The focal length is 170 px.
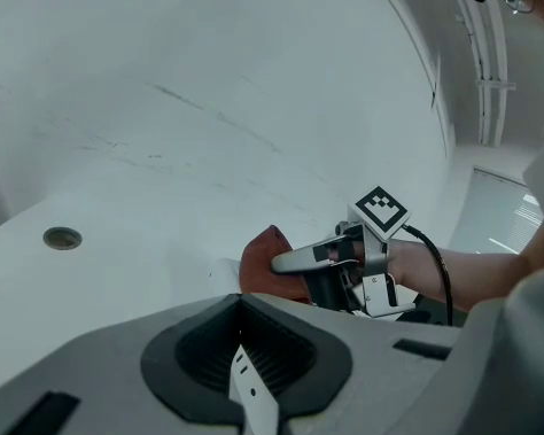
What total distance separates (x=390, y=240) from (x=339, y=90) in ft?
1.62

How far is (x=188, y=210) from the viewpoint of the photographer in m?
0.37

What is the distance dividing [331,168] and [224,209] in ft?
1.21

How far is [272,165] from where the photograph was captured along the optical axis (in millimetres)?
444

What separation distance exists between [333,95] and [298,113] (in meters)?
0.15

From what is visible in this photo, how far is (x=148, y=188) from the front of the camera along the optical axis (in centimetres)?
30.7

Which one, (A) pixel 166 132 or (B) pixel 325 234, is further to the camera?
(B) pixel 325 234

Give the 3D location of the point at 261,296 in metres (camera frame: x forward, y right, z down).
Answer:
(0.103, -0.006, 0.049)

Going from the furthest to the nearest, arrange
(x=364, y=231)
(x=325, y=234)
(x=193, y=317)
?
(x=325, y=234) > (x=364, y=231) > (x=193, y=317)

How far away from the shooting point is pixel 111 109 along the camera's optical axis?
8.27 inches

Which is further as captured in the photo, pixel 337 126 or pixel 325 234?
pixel 325 234

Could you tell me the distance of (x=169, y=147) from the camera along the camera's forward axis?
301 mm

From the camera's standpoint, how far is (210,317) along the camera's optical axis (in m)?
0.07

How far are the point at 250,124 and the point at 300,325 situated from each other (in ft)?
1.33

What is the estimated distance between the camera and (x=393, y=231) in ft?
0.65

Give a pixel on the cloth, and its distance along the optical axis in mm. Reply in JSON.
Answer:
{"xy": [262, 258], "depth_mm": 246}

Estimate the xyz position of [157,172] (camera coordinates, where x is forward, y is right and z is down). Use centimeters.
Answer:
(30.7, -23.8, -9.6)

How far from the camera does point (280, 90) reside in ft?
1.23
